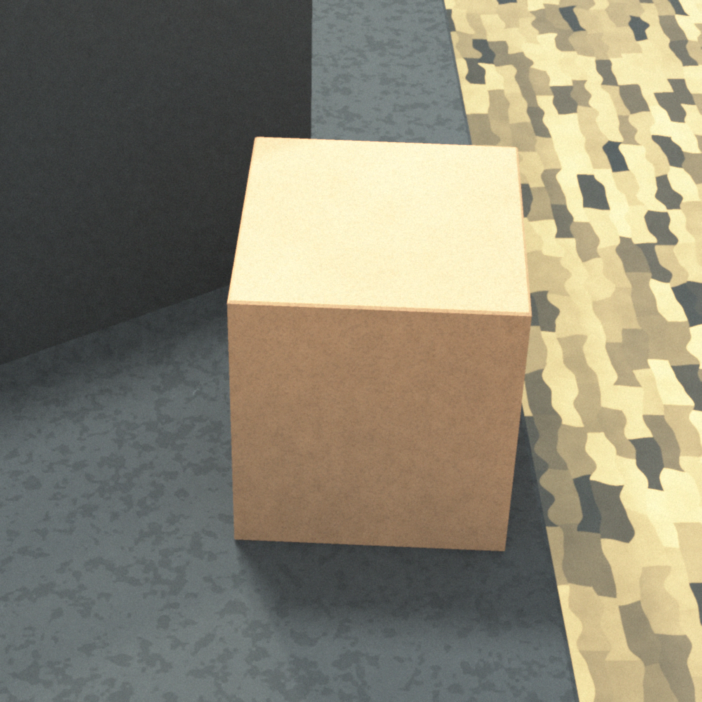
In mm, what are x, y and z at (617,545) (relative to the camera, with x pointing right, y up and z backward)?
(308, -225, -1860)

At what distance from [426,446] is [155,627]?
4.05 inches

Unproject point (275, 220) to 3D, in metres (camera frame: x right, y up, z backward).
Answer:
(-0.024, 0.042, -0.513)

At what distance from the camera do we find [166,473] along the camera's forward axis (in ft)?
1.853

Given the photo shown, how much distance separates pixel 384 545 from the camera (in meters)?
0.538

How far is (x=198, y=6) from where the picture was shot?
0.574m

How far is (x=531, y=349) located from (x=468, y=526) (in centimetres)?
163.1

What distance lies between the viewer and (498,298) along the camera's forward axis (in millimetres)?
482

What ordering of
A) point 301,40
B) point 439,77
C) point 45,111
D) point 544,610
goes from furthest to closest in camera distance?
1. point 439,77
2. point 301,40
3. point 45,111
4. point 544,610

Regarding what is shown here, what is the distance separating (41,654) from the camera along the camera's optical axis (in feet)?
1.634

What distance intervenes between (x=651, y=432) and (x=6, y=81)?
1.566m

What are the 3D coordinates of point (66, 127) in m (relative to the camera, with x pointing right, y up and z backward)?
(-0.101, 0.079, -0.570)

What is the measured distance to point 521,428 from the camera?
58.8cm

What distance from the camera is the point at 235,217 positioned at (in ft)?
2.091

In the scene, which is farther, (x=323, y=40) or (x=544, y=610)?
(x=323, y=40)

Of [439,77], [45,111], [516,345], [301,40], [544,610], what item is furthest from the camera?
[439,77]

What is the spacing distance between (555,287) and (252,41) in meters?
1.699

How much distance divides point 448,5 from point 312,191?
250.8cm

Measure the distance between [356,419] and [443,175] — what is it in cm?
9.1

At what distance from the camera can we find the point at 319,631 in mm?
508

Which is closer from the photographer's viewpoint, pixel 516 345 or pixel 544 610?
pixel 516 345

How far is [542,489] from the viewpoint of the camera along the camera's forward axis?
193.2 cm

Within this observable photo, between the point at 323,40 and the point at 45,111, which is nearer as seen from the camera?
the point at 45,111
